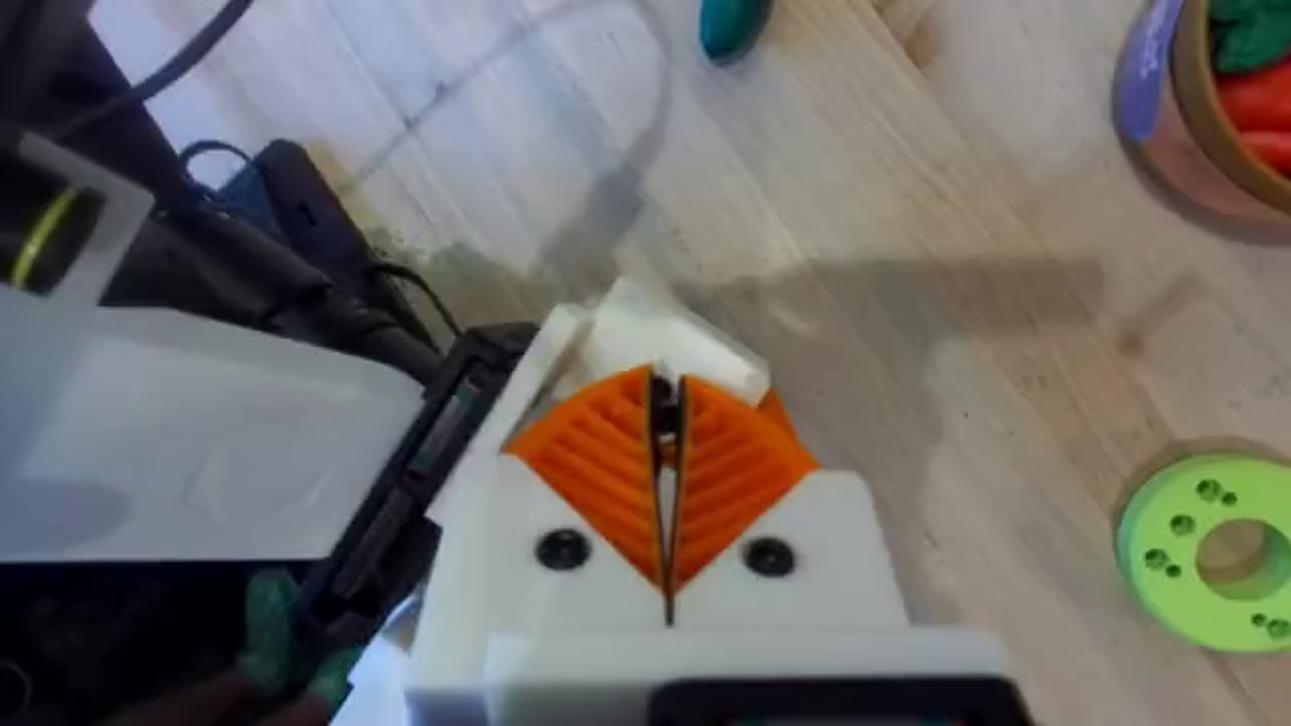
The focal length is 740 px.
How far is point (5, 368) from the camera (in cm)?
12.9
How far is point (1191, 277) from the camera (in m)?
0.336
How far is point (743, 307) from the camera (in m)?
0.378
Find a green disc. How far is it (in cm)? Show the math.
Pixel: (1213, 491)
Edge pixels: (1204, 456), (1204, 644)
Apparent span = 644 - 456 = 188 px
Real span ~ 8.5 cm
Distance = focal length * real span / apparent span = 740 * 8.5 / 188 = 33.5 cm
